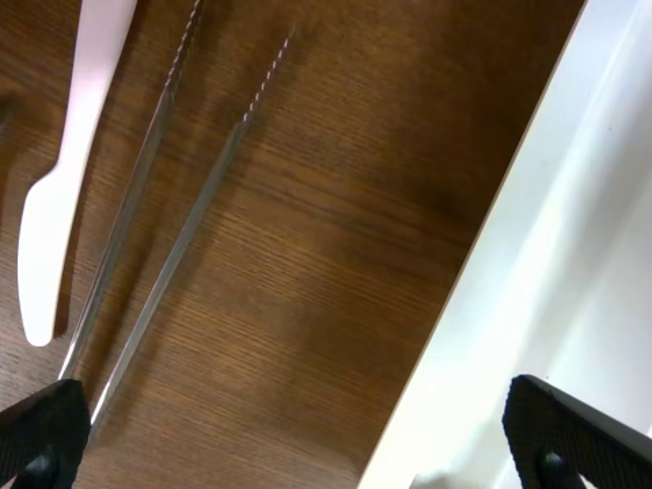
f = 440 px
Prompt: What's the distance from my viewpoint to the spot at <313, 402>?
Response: 207mm

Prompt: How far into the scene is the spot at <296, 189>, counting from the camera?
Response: 199mm

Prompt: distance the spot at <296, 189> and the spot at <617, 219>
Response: 149mm

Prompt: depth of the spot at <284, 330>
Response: 203mm

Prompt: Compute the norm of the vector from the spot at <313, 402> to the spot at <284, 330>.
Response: 37mm

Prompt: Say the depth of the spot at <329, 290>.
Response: 204mm

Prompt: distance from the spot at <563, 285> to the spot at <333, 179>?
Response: 118mm

